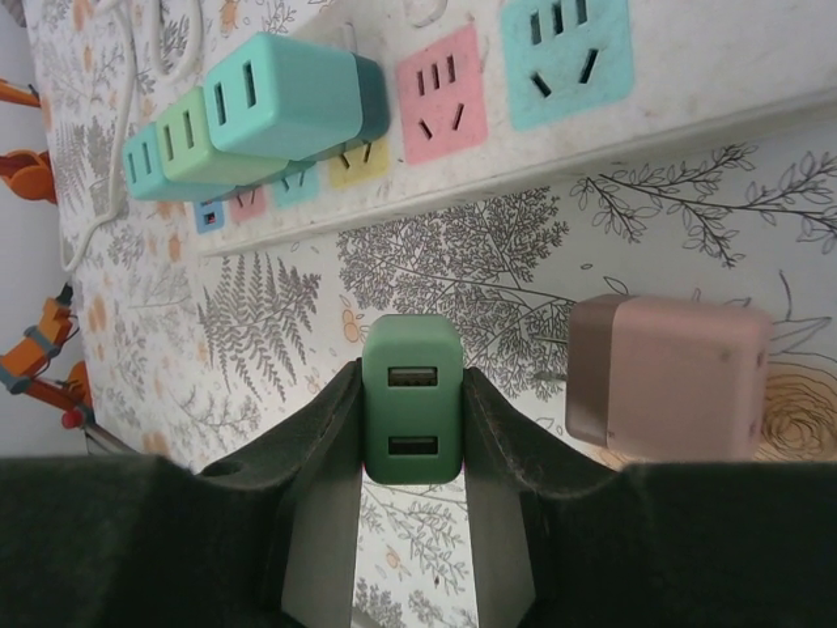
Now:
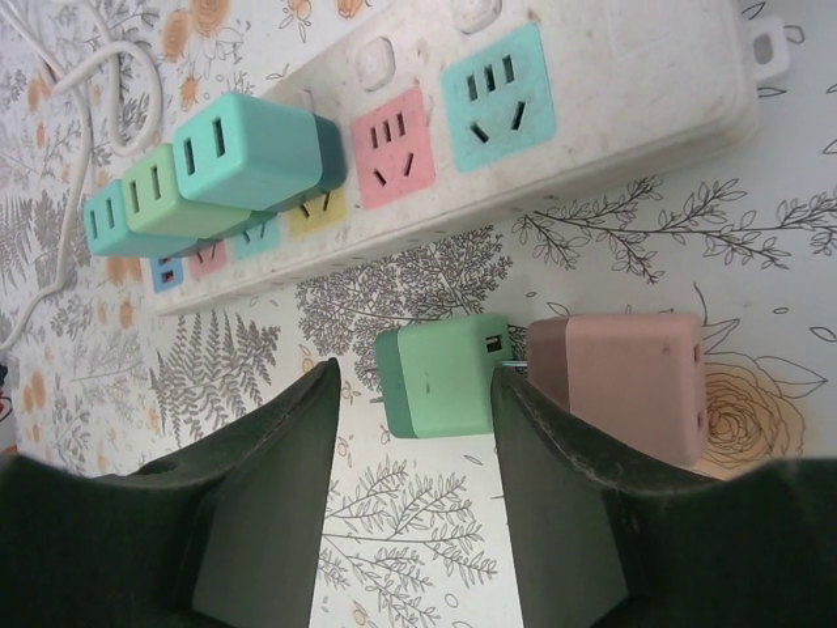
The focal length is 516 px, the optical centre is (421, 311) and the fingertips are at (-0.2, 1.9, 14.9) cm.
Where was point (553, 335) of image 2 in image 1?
[599, 320]
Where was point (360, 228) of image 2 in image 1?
[402, 185]
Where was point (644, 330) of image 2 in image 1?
[703, 330]
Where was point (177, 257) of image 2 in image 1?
[217, 200]
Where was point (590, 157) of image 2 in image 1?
[672, 123]
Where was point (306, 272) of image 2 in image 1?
[347, 224]
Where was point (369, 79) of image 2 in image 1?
[417, 13]
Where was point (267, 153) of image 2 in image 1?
[301, 104]
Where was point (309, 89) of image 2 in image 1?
[351, 22]
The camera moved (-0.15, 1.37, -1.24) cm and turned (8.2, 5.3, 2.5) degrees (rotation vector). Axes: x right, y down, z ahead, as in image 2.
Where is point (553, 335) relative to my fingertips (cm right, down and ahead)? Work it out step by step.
In image 1: (599, 320)
Lens distortion: small
Corrected for the turn = (599, 320) rotated by (-8.2, -5.3, -2.5) degrees = (551, 387)
Shift in y = 387 - 335 = 52 px
Pixels from centre = 387 - 311 = 76 px
Depth = (focal length * move down - pixels from centre * move ahead) / shift = (516 * 1.37 - 76 * (-1.24)) / 52 = (706.92 - (-94.24)) / 52 = 801.16 / 52 = 15.4 cm
Right of the camera = (x - centre x) * depth / focal length = (553 - 421) * 15.4 / 516 = 3.9 cm
Down from the camera = (y - centre y) * depth / focal length = (335 - 311) * 15.4 / 516 = 0.7 cm
From the fingertips = (right, down, depth) - fingertips = (3.9, 0.7, 15.4) - (-0.2, 1.9, 14.9) = (4.1, -1.2, 0.5) cm
Would the fingertips close on that exact spot? maybe
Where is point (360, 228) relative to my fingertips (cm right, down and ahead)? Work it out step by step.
In image 1: (402, 185)
Lens distortion: small
Corrected for the turn = (402, 185) rotated by (-8.2, -5.3, -2.5) degrees = (351, 262)
Shift in y = 262 - 228 = 34 px
Pixels from centre = 262 - 311 = -49 px
Depth = (focal length * move down - pixels from centre * move ahead) / shift = (516 * 1.37 - (-49) * (-1.24)) / 34 = (706.92 - 60.76) / 34 = 646.16 / 34 = 19.0 cm
Right of the camera = (x - centre x) * depth / focal length = (360 - 421) * 19.0 / 516 = -2.2 cm
Down from the camera = (y - centre y) * depth / focal length = (228 - 311) * 19.0 / 516 = -3.1 cm
From the fingertips = (right, down, depth) - fingertips = (-2.2, -3.1, 19.0) - (-0.2, 1.9, 14.9) = (-2.0, -5.0, 4.1) cm
Would the fingertips close on that exact spot? no
